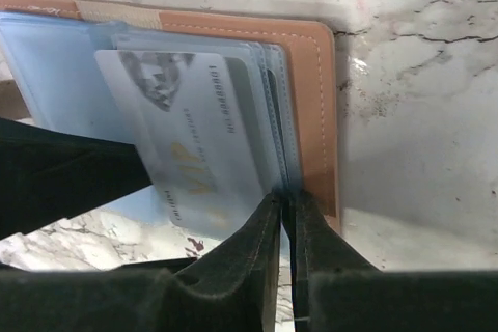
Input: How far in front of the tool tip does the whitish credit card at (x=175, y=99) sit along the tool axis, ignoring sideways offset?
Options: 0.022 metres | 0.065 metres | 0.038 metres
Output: 0.022 metres
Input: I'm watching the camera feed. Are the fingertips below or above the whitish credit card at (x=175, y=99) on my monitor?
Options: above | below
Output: below
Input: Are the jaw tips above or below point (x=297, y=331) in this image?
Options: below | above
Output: above
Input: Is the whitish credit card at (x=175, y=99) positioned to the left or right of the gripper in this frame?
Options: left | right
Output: left
